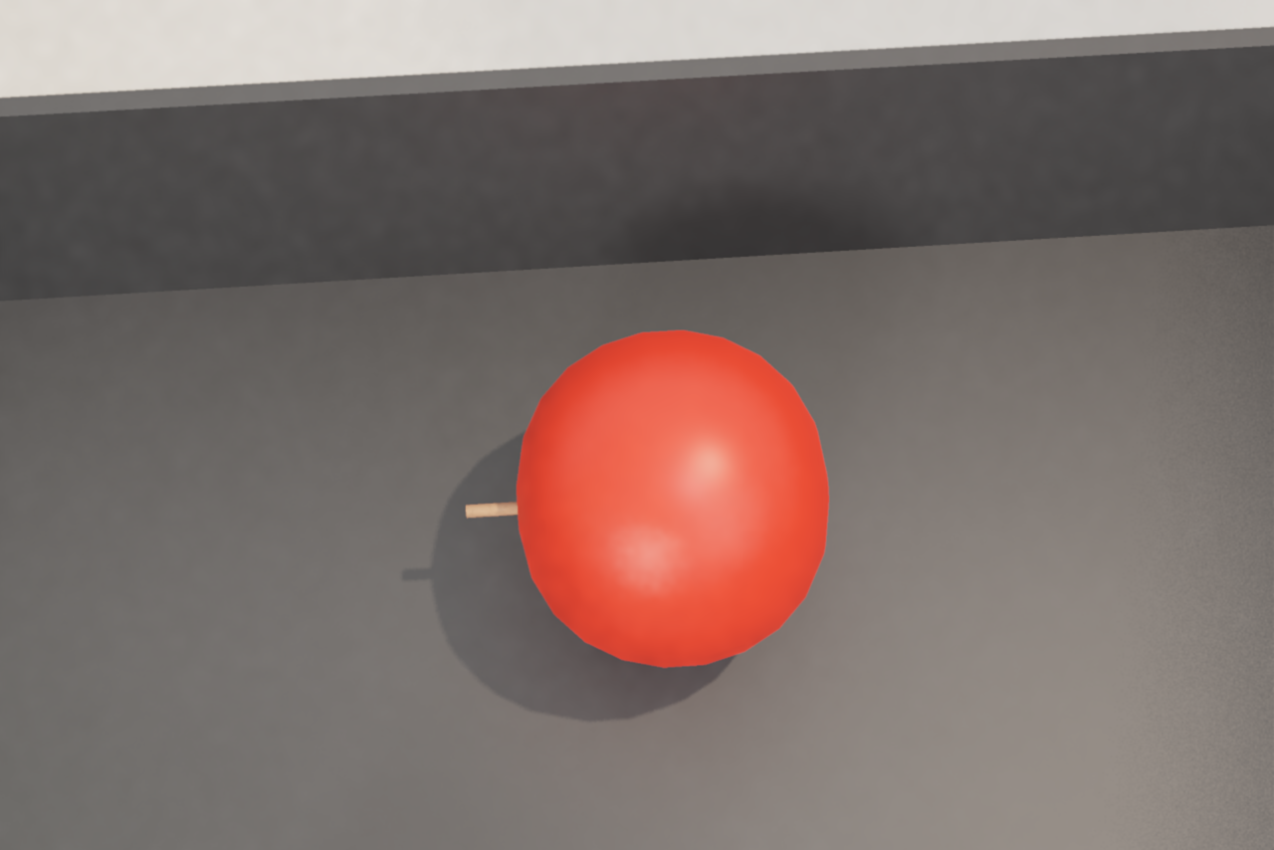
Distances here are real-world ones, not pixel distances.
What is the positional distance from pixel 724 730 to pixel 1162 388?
126 mm

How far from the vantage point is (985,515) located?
1.240 feet

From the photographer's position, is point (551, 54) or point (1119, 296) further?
point (551, 54)

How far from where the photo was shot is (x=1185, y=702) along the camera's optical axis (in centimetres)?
36.2

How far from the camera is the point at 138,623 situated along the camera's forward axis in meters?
0.367

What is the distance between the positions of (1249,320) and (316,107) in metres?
0.213

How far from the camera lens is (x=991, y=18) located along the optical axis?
1556 millimetres

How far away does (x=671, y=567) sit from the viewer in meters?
0.313

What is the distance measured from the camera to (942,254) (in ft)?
1.325

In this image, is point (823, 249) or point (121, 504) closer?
point (121, 504)

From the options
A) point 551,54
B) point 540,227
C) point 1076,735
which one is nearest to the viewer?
point 1076,735

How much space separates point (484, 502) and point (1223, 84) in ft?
0.575

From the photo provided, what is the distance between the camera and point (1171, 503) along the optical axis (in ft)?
1.245

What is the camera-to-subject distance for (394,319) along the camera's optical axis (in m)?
0.396

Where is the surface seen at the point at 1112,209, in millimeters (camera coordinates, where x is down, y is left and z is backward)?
(-49, -107, -395)

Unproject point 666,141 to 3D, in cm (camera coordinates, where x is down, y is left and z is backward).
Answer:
(-5.8, -0.6, -35.7)

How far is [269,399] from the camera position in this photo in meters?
0.388

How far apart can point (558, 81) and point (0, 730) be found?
0.174 meters

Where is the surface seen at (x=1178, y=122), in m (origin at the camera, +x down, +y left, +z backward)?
(-0.063, -0.113, -0.364)

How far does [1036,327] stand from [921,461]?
0.142ft

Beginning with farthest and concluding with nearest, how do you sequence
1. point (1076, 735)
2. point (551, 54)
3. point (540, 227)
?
point (551, 54), point (540, 227), point (1076, 735)

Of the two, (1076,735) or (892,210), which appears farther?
(892,210)

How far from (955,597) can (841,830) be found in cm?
5.6
